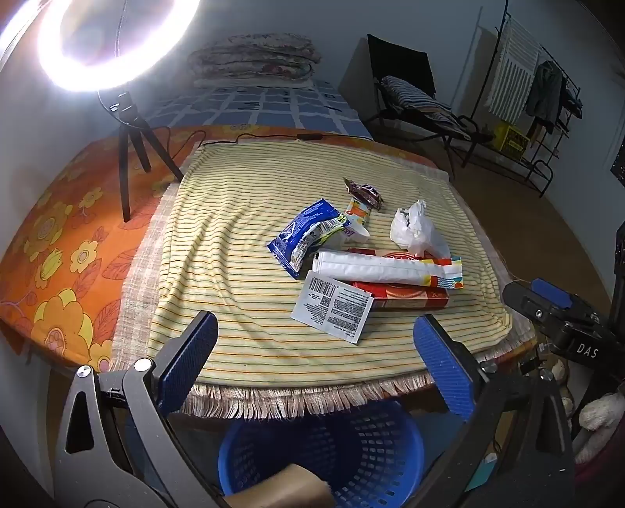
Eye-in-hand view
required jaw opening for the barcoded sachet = 79 mm
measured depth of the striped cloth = 326 mm
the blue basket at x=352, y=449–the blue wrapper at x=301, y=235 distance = 413 mm
